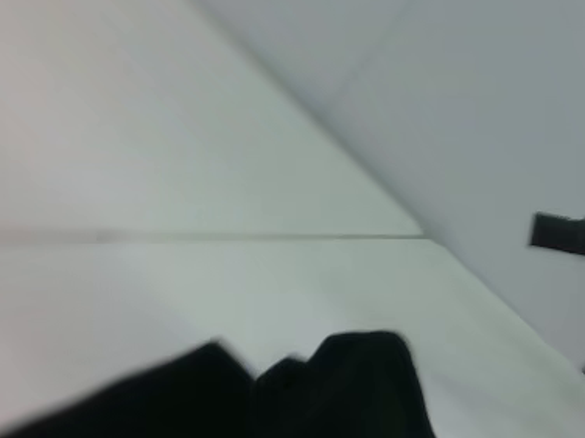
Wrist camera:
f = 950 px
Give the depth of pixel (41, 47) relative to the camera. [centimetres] From the viewpoint of this photo, pixel (41, 47) is 72.5 cm away.
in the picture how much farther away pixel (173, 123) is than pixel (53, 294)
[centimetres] The front-to-back separation from pixel (53, 294) back to pixel (173, 123) is 29.6 cm.
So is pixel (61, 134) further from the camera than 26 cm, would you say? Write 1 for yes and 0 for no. 1
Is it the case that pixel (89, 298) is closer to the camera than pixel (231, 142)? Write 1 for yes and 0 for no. 1
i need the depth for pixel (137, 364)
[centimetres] Looking through the camera, pixel (137, 364) is about 46.1 cm away.
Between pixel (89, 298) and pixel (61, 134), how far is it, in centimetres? As the crow flies, pixel (61, 134) to pixel (89, 298) is 17.5 cm.
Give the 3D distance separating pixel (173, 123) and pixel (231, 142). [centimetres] Measured in 3D, the distance from pixel (173, 123) to pixel (231, 142) is 6.7 cm.
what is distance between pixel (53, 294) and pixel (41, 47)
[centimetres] Straight-line distance, pixel (53, 294) to pixel (41, 47): 31.2 cm.
